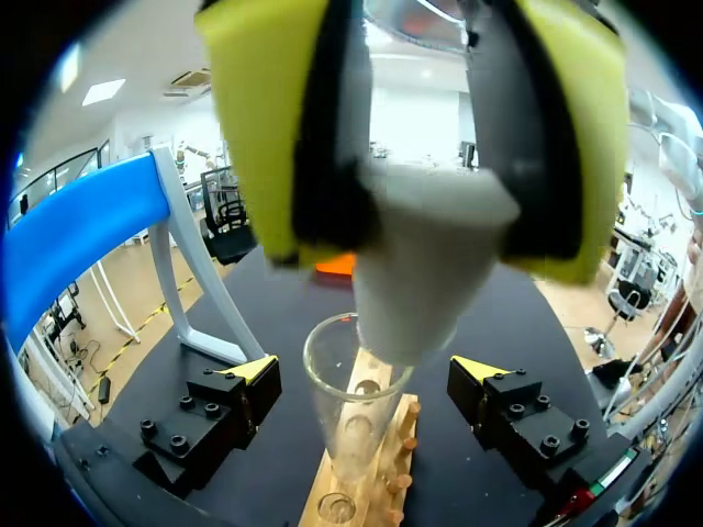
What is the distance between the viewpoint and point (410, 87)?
12.005 feet

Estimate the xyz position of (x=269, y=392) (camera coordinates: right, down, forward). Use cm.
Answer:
(-4.3, 5.4, 9.1)

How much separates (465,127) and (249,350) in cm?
560.8

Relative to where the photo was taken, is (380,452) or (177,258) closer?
(380,452)

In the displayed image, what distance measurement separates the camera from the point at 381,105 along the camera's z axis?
3950mm

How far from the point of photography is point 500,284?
0.437 meters

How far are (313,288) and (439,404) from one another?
286mm

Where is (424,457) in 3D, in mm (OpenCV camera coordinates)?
(61, 180, 172)

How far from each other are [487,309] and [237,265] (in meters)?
0.522

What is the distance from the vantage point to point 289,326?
329 mm

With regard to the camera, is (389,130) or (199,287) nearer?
(199,287)

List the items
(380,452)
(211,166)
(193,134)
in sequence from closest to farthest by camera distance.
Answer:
(380,452) → (211,166) → (193,134)

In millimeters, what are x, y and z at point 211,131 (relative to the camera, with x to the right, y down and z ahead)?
(-2903, -2764, 3136)

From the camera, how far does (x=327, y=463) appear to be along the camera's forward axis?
0.160 m

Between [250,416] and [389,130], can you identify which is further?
[389,130]

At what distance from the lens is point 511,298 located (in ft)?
1.305

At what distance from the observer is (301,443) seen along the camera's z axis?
0.184 metres

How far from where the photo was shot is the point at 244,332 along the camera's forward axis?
0.232m

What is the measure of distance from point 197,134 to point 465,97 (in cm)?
565.9

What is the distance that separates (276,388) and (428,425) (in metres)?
0.187

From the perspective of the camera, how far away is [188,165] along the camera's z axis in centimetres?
195.0

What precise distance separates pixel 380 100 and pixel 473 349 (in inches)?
205.19

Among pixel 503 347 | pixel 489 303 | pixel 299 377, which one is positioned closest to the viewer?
pixel 299 377
